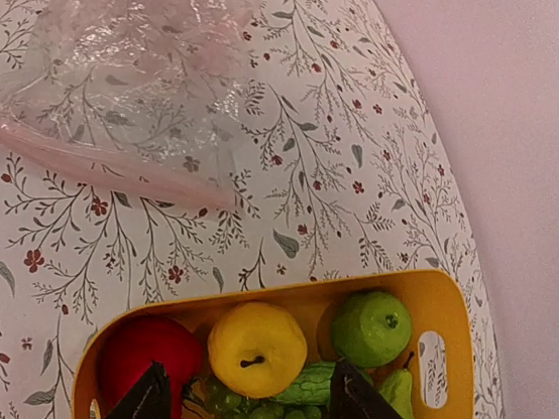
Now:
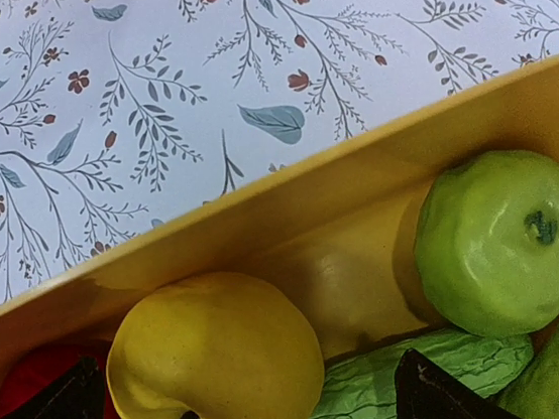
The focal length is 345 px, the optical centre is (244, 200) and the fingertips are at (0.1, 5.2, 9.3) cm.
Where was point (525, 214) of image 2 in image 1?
[386, 315]
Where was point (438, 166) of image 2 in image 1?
[352, 290]
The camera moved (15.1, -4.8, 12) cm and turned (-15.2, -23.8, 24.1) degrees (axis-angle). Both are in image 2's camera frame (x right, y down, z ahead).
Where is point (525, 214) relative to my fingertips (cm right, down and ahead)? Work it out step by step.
Same point in image 1: (386, 315)
Lens distortion: too large to triangulate
Depth by eye: about 8.4 cm
Right of the camera: about 8.9 cm
Down from the camera: about 0.4 cm
Offset = (right, down, depth) - fingertips = (8.9, 0.4, 8.4) - (0.1, 5.2, 9.3) = (8.8, -4.8, -0.9) cm
Between the fingers? no
